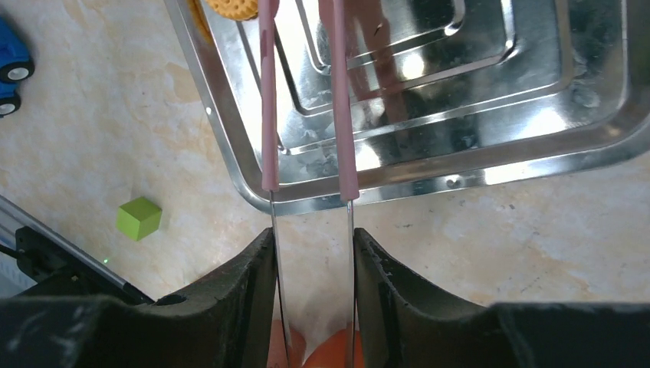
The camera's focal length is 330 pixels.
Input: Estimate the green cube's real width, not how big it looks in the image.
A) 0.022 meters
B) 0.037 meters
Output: B
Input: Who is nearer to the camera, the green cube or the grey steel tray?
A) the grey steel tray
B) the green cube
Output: A
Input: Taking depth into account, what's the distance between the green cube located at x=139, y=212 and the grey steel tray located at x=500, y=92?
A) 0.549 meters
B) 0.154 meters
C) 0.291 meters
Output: C
